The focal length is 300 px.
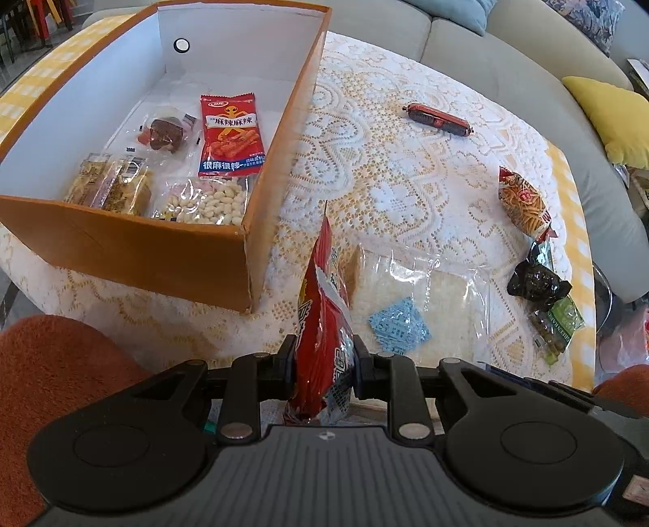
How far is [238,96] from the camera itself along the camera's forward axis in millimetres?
289

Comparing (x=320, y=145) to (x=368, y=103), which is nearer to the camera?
(x=320, y=145)

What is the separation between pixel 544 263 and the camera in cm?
27.0

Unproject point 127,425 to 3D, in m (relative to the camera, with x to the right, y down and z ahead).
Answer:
(-0.047, 0.036, 0.053)

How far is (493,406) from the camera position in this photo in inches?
2.47

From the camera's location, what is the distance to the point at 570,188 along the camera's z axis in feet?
1.26

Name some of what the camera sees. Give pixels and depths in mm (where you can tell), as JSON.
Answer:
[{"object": "red sausage", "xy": [440, 120], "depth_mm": 329}, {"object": "orange noodle-snack bag", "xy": [523, 203], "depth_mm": 266}, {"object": "orange chair", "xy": [53, 365]}, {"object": "red snack bag", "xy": [321, 316], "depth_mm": 103}, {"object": "orange cardboard box", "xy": [130, 247], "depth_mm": 129}, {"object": "yellow cushion", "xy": [613, 118]}]

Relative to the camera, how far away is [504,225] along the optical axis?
0.986 feet

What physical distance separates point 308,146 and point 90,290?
242mm

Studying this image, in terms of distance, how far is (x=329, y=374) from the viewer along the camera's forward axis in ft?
0.31

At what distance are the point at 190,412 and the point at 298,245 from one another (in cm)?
18.2

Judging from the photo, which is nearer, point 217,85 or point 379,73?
point 217,85

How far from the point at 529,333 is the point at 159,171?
39.2 centimetres

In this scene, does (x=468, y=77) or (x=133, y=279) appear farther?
(x=468, y=77)

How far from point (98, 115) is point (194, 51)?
15.0 centimetres

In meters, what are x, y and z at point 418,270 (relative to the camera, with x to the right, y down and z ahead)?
(0.079, -0.001, 0.253)

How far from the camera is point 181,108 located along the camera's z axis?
278 mm

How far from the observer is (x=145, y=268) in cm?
15.5
